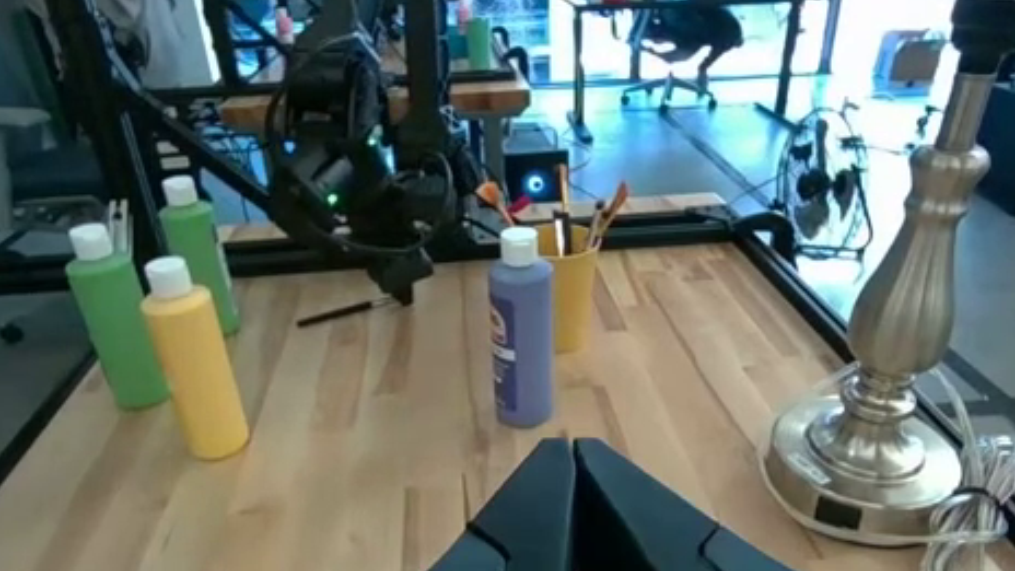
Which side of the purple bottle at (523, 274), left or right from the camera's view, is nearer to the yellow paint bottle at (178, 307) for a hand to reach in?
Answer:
Left
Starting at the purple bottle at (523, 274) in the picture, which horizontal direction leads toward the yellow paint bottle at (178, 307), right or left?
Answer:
Left
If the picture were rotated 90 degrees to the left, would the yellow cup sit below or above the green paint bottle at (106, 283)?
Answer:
Above
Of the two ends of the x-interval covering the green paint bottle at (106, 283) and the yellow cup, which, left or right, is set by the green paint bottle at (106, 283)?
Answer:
Left
